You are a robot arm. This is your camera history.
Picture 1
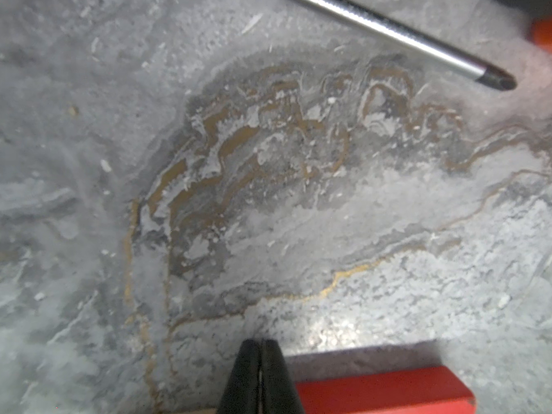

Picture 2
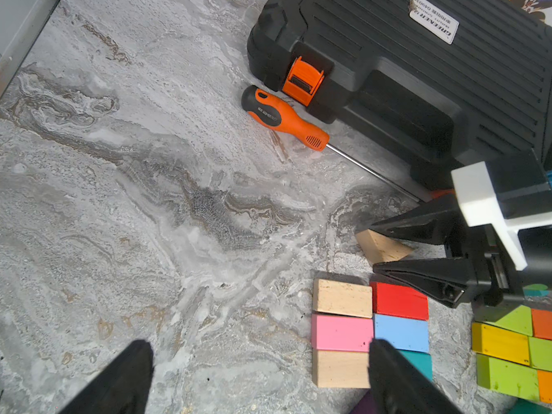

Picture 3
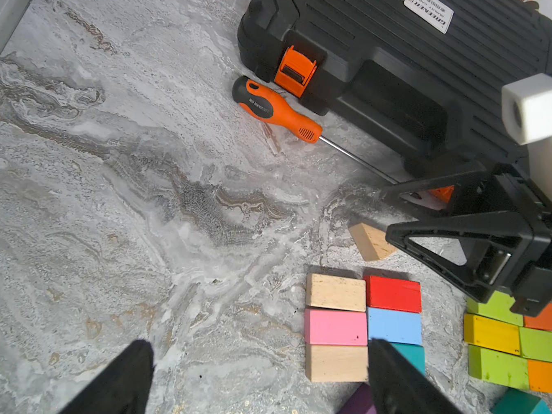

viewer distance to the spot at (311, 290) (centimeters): 28
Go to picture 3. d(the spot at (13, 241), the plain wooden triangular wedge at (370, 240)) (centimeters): 34
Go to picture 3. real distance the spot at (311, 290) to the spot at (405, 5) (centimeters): 32
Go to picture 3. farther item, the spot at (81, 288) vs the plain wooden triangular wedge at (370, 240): plain wooden triangular wedge at (370, 240)
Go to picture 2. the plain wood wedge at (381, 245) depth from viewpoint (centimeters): 30
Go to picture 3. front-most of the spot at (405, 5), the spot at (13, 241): spot at (13, 241)
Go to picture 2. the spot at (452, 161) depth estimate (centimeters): 30
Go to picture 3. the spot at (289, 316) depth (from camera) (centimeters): 28
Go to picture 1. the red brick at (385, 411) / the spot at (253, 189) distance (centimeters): 8
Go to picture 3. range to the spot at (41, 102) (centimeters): 26
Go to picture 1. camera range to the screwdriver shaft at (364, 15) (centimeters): 9
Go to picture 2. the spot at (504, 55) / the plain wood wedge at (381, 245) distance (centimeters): 27
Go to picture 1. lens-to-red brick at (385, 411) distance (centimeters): 9
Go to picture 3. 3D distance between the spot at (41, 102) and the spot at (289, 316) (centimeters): 32
